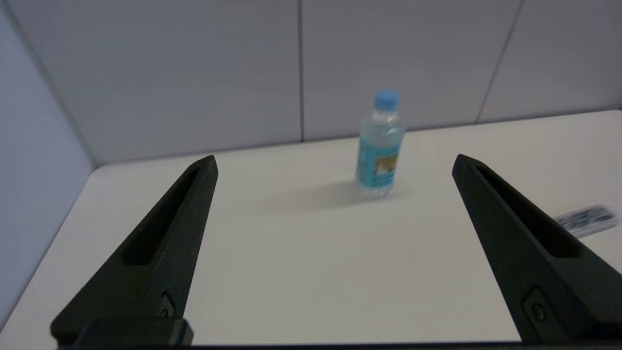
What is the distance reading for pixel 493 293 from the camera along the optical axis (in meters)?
0.392

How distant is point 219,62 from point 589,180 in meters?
0.680

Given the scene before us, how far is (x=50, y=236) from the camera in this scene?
0.461m

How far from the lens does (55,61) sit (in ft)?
1.550

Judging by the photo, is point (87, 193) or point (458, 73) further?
point (458, 73)

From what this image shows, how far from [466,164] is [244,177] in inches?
19.37

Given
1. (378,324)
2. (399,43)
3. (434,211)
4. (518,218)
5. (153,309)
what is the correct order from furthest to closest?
(399,43) → (434,211) → (378,324) → (518,218) → (153,309)

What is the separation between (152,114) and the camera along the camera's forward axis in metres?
0.556

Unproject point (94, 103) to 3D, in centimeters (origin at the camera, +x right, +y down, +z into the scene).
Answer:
(-37.3, -12.8, 52.4)

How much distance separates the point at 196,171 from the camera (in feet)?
0.355

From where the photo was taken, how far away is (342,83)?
589 mm

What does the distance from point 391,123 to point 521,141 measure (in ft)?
1.267

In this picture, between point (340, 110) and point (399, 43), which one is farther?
point (340, 110)

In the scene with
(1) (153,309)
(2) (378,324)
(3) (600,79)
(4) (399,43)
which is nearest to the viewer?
(1) (153,309)

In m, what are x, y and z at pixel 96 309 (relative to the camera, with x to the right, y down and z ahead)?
(-0.044, 0.026, 0.062)

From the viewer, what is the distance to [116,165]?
60.0cm

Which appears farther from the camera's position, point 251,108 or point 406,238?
point 251,108

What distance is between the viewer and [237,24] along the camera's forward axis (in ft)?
1.607

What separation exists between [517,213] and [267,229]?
0.412 meters

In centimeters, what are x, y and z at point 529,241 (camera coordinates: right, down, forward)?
(5.4, 1.6, 7.9)

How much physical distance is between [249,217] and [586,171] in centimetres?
61.6

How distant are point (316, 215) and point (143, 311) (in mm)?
437

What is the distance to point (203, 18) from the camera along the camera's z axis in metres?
0.476
